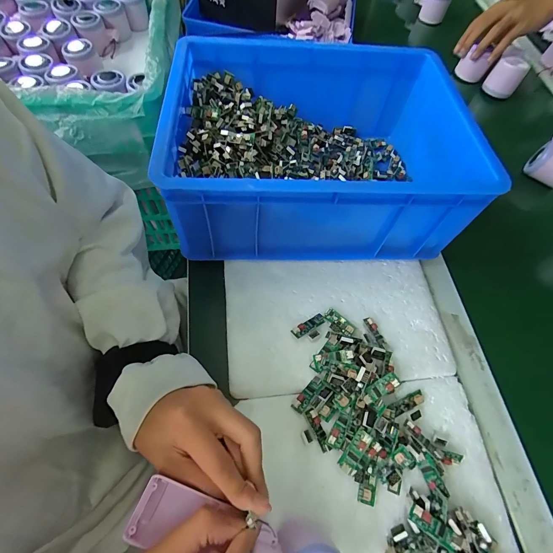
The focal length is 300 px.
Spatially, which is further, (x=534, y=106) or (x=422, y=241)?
(x=534, y=106)

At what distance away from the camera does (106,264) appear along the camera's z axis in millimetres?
319

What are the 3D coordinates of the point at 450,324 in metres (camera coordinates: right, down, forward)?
(0.214, 0.060, 0.376)

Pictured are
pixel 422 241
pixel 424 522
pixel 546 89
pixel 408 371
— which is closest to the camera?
pixel 424 522

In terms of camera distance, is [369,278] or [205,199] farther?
[369,278]

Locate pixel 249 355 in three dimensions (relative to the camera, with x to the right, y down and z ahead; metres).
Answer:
(-0.029, 0.085, 0.327)

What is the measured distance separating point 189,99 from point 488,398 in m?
0.486

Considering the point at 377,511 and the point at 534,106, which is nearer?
the point at 377,511

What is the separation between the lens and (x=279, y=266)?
0.378 metres

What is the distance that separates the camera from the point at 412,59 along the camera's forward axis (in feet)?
1.281

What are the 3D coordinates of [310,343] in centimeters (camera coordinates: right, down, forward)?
(3.7, 7.4, 33.5)

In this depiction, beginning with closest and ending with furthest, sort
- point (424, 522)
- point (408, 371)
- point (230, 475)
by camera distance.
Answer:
1. point (230, 475)
2. point (424, 522)
3. point (408, 371)

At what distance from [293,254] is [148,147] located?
291mm

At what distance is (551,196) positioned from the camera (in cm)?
56.7

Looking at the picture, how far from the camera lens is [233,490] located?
217mm

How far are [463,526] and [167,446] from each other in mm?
259

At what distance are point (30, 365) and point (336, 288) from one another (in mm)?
300

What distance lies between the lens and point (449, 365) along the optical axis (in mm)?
341

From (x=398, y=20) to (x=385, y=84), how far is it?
546 mm

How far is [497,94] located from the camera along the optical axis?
1.961 feet

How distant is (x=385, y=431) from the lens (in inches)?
11.37

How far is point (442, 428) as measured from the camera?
310 mm

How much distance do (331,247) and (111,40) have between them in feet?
2.013
